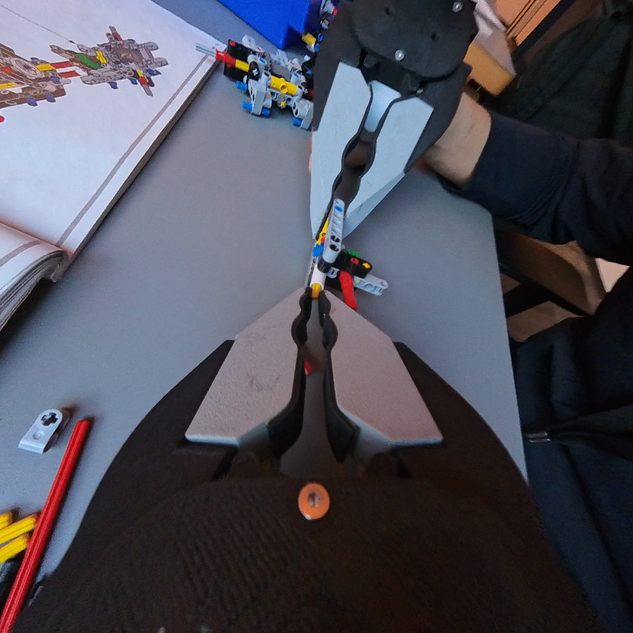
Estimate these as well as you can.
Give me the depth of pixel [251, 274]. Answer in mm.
The depth is 174 mm.
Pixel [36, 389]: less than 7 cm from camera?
No
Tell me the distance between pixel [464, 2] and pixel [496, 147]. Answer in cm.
Around 17.4 cm.
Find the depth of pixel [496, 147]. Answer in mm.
I'd say 289 mm.
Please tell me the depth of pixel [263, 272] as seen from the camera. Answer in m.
That's 0.178 m.
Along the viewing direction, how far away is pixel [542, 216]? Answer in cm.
33.2 cm from the camera.
